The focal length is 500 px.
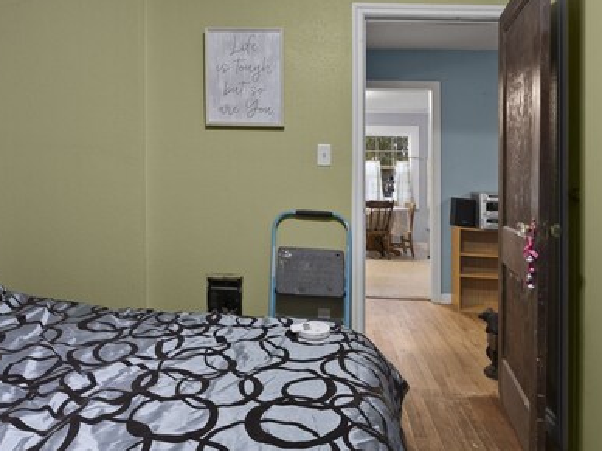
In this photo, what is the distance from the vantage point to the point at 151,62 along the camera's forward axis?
8.31 ft

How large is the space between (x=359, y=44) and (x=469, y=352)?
209 centimetres

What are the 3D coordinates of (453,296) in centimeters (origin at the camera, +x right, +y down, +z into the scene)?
(135, 63, 454)

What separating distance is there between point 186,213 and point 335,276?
84 centimetres

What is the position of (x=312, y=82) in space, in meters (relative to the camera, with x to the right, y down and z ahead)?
(0.06, -0.74, 2.57)

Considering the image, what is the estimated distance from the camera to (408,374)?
9.72ft

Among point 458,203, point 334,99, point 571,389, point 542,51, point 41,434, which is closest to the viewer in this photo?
point 41,434

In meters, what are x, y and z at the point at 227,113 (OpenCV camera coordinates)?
(-0.39, -0.58, 2.55)

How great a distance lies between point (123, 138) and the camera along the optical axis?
2473 mm

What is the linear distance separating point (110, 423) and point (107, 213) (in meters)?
1.74

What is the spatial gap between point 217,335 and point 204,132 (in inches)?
54.5

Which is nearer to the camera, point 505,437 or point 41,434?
point 41,434

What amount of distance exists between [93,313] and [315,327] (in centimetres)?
73

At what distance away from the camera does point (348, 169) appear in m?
2.60

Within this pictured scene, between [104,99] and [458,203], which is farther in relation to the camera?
[458,203]

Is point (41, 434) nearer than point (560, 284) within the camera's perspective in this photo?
Yes

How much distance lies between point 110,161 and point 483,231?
3180mm

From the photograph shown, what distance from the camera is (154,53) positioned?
253 centimetres

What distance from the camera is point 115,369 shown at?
118 centimetres

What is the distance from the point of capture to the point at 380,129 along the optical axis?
27.4 ft

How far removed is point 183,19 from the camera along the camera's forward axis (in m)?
2.52

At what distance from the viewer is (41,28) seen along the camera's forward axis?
7.92 ft

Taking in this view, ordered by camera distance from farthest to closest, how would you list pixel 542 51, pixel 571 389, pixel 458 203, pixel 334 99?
1. pixel 458 203
2. pixel 334 99
3. pixel 571 389
4. pixel 542 51
